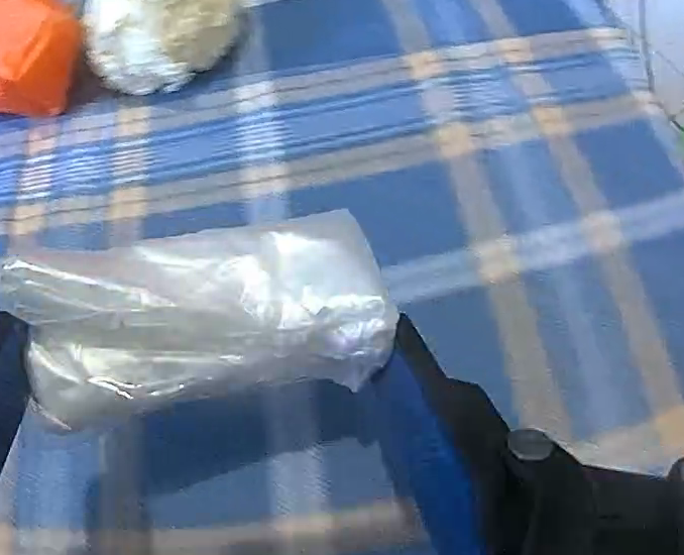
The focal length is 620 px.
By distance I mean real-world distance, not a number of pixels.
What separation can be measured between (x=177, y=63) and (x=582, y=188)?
14.7 centimetres

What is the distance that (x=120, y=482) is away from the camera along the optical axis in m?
0.155

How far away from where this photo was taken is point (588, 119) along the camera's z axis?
21.1 centimetres

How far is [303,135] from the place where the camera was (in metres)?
0.212

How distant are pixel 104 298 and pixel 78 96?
159 millimetres

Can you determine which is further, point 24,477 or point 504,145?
point 504,145

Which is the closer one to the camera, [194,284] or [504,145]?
[194,284]

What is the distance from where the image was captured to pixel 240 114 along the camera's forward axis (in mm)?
218

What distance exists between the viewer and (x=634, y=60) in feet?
0.744

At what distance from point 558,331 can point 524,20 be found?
5.48 inches

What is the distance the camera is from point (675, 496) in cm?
7.6

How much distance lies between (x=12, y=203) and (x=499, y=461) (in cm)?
19.3

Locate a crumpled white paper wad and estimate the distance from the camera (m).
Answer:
[164,18], 0.192 m

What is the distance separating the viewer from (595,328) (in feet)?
0.565

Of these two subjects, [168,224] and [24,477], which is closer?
[24,477]

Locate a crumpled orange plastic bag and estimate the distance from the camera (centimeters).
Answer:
[6, 51], 18.6 centimeters

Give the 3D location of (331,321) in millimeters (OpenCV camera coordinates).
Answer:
(-2, 7, 103)

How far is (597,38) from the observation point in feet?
0.764

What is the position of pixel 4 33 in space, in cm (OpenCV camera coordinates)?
(-12.1, -8.6, 18.7)
